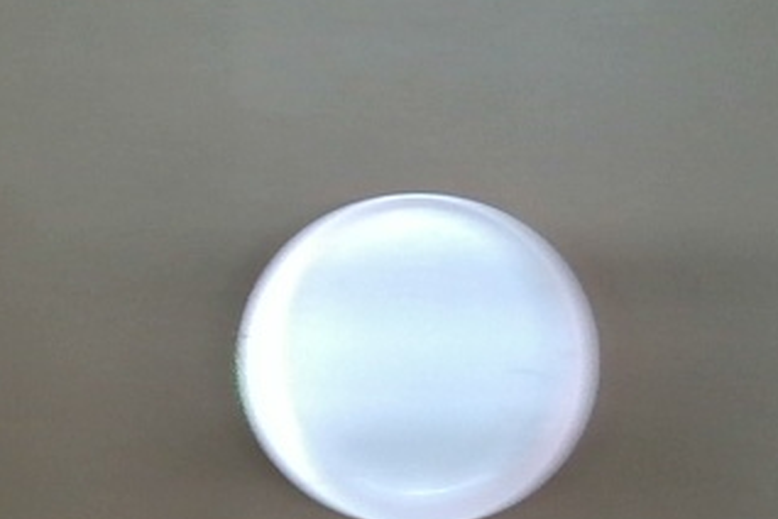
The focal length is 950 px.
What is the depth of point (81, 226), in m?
0.523
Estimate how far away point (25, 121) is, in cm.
50.9
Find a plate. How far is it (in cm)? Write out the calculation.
Position in the image: (422, 361)
Opposite edges: (236, 361), (598, 361)
Apparent size = 598 - 236 = 362 px
Real size ≈ 19.3 cm
Depth = focal length · real size / apparent size = 950 · 19.3 / 362 = 50.6 cm
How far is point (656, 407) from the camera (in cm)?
51.8
